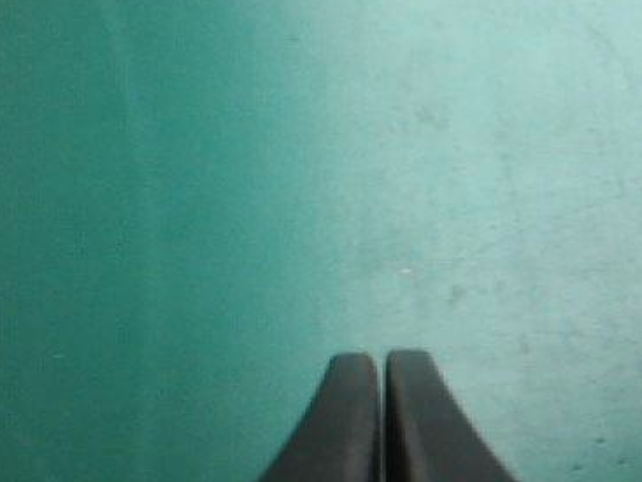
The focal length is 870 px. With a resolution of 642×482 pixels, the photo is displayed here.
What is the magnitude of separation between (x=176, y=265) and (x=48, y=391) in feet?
0.215

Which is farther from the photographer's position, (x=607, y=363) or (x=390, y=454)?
(x=607, y=363)

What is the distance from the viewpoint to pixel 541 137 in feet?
1.204

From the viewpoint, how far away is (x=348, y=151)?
36.7cm

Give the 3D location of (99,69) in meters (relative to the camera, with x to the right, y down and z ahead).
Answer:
(-0.097, -0.076, 0.383)

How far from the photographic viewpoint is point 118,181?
36.6 centimetres

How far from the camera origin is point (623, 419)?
330 millimetres

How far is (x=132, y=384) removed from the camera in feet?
1.111

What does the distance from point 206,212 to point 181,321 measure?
4.6cm

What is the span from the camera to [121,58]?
38.5 centimetres

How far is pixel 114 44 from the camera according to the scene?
0.387 meters

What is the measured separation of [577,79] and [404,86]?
77mm

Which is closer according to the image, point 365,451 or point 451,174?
point 365,451

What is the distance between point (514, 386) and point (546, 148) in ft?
0.339

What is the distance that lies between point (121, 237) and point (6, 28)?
0.115 m

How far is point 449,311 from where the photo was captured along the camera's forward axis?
13.56 inches

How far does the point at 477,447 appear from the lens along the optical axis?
91mm

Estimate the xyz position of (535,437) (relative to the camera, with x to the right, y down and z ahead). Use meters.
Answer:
(0.081, 0.074, 0.329)

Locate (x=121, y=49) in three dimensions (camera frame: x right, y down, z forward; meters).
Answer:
(-0.088, -0.085, 0.386)

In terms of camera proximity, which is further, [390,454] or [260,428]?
[260,428]

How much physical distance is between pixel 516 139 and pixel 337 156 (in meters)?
0.078
